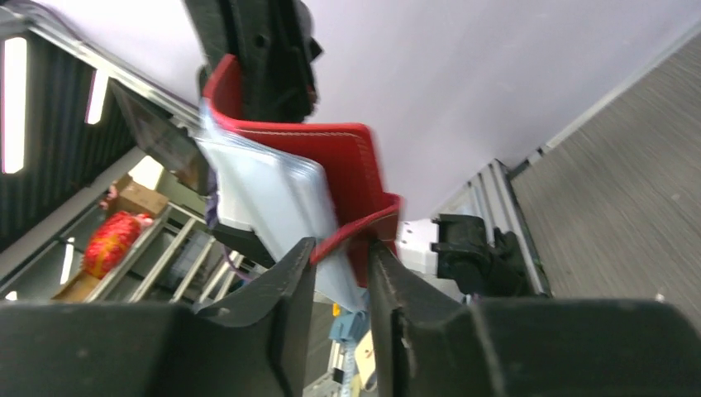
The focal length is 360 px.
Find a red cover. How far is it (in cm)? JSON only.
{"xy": [112, 239], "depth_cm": 356.7}
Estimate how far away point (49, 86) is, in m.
2.847
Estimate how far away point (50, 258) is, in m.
3.638
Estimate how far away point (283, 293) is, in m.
0.087
